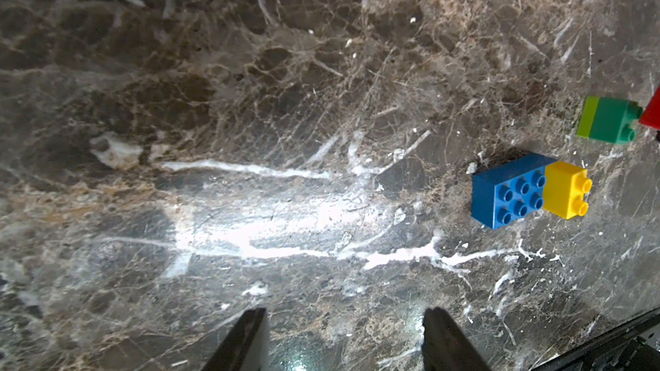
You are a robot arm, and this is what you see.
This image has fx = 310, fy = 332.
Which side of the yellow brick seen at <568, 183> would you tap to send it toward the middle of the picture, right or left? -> Right.
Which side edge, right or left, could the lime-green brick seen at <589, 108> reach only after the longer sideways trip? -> Left.
